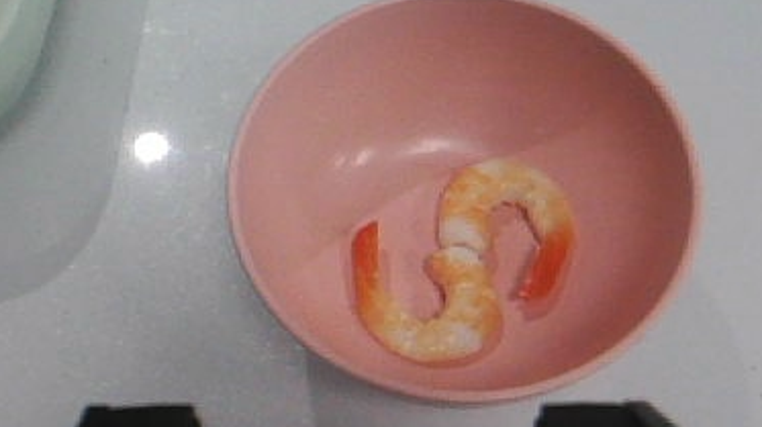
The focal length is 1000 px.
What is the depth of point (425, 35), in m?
0.319
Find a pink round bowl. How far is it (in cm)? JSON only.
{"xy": [311, 90], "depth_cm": 30.6}
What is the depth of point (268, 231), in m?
0.289
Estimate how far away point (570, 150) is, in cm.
31.8
